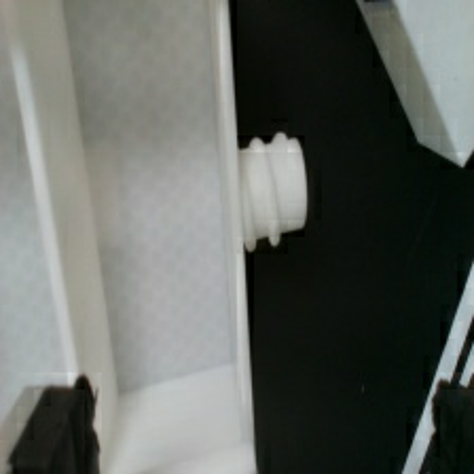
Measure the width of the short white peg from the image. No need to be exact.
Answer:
Around 1in across.
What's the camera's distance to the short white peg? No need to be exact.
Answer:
Somewhere near 5in.
